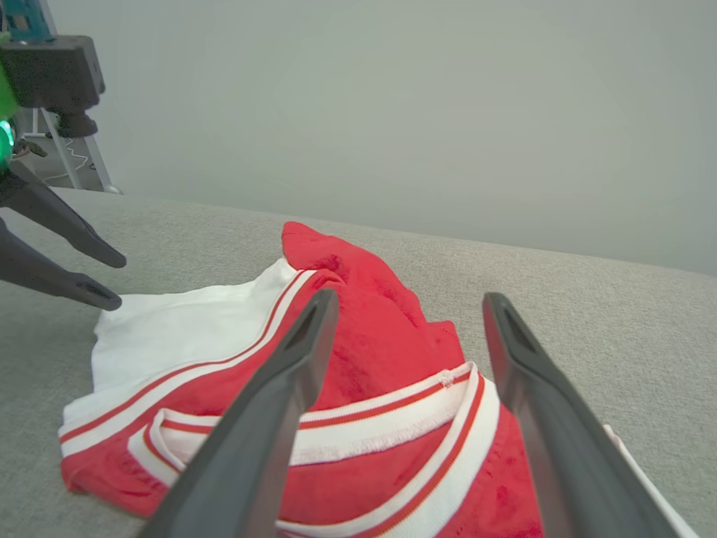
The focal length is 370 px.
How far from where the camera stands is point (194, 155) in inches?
27.36

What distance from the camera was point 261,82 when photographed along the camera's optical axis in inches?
22.68

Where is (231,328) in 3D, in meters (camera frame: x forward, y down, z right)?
(0.252, 0.039, -0.083)

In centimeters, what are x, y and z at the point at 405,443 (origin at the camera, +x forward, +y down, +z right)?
(15.3, 7.3, 2.0)

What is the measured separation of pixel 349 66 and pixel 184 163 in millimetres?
377

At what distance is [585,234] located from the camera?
0.538 metres

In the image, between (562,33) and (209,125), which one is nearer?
(562,33)

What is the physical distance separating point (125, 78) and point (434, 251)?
0.632m

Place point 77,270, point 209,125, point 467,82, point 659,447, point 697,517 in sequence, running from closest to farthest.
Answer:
point 697,517
point 659,447
point 77,270
point 467,82
point 209,125

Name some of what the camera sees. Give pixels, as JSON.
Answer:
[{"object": "striped collar band", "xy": [397, 420]}]

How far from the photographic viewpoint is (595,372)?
0.229 meters

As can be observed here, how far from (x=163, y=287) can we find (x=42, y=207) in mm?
94

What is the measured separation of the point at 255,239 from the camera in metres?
0.373

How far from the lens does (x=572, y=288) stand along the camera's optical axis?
1.029 ft

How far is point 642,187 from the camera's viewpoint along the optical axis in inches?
18.69

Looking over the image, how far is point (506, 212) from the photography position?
0.559 meters

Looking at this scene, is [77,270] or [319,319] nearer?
[319,319]

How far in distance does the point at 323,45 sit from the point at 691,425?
0.575 meters
